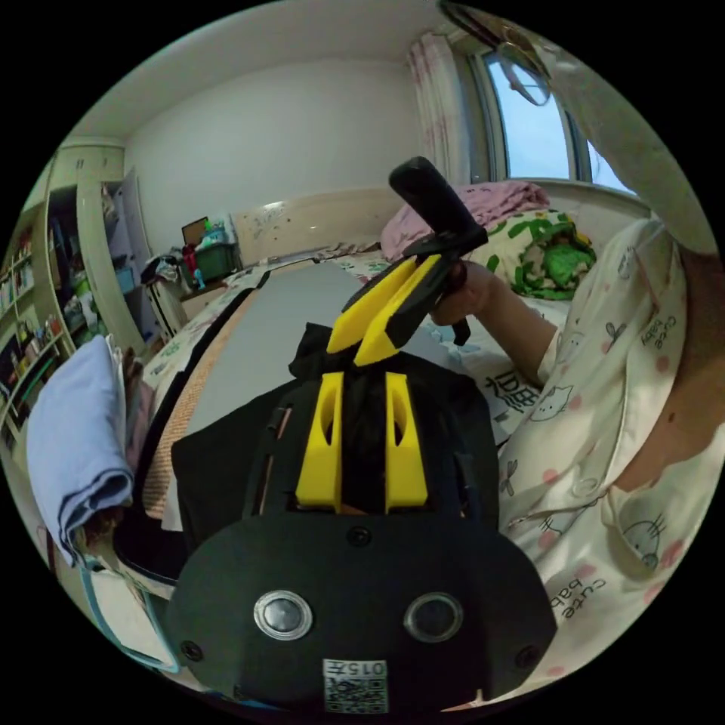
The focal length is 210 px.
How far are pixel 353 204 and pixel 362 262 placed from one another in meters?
1.135

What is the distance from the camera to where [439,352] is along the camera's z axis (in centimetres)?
34.8

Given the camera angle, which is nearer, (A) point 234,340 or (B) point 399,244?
(A) point 234,340

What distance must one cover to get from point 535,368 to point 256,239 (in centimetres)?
229.1

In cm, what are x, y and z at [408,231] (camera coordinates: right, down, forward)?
(21.5, -67.7, 90.0)

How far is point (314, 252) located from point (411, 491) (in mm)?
2093

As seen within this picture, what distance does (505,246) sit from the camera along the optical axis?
55.1cm

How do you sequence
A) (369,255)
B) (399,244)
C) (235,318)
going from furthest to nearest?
(369,255) → (399,244) → (235,318)

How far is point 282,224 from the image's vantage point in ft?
5.419

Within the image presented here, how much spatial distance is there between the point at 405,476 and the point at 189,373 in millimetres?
542

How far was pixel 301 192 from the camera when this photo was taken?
154.0 cm

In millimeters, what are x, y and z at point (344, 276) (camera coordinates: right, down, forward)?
(-88, -401, 864)

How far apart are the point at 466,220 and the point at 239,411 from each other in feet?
1.187

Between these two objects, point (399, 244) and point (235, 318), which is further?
point (399, 244)

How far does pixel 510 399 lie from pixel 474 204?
3.078 ft

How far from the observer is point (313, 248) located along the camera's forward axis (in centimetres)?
182.3

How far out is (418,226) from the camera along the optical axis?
0.880m

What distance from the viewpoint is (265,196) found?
1474 millimetres

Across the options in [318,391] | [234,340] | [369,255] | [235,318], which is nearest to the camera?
[318,391]

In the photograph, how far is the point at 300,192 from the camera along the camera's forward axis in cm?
153.4

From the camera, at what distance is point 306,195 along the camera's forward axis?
61.48 inches

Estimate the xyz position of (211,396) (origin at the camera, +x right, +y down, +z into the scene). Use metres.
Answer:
(-0.268, 0.046, 0.313)

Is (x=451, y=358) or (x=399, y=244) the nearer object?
(x=451, y=358)
